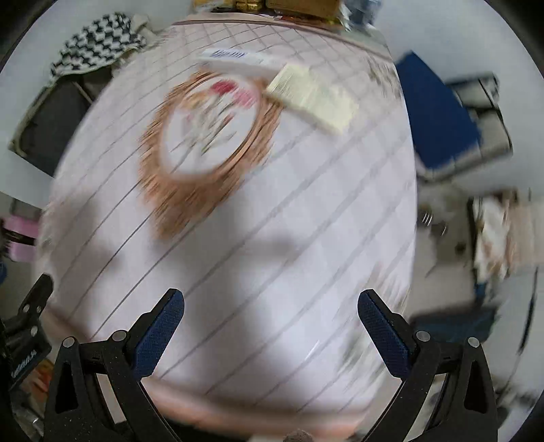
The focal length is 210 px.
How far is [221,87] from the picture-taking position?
0.30m

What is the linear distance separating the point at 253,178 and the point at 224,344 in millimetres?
223

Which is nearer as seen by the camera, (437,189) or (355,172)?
(355,172)

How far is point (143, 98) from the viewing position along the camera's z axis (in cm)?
28.9

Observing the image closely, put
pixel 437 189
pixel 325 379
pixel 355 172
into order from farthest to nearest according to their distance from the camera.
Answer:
pixel 437 189 > pixel 355 172 > pixel 325 379

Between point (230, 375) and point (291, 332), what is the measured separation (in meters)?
0.10

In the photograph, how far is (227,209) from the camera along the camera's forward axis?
26.7cm

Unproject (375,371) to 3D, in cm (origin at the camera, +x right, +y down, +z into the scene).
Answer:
(16.7, 22.1, 24.4)

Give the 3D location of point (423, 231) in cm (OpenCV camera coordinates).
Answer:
(99.7, 0.2, 109.5)

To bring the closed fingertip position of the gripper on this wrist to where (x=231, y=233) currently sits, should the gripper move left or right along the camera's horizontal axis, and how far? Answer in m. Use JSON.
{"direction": "left", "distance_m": 0.049}

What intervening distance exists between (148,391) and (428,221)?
1.43m

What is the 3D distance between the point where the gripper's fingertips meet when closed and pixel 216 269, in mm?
142

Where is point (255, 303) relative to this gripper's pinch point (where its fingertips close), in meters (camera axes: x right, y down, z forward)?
(-0.019, 0.054, 0.121)

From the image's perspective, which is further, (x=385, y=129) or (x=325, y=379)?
(x=385, y=129)

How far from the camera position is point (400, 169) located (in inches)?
11.93

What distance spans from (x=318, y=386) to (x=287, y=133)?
38.0cm

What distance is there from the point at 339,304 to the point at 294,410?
18.2cm

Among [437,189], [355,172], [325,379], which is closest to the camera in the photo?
[325,379]

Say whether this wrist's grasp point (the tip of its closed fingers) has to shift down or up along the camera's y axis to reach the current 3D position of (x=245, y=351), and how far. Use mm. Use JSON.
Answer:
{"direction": "down", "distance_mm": 119}

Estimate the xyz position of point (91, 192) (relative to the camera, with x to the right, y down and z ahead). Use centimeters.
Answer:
(-30.0, -6.5, 25.3)

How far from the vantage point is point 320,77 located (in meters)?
0.33

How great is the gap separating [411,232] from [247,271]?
0.27 metres

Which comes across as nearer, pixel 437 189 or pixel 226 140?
pixel 226 140

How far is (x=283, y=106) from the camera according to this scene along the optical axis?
303 millimetres

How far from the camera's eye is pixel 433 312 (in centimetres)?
102.2

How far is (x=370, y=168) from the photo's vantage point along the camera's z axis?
0.30m

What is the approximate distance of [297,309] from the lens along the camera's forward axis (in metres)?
0.25
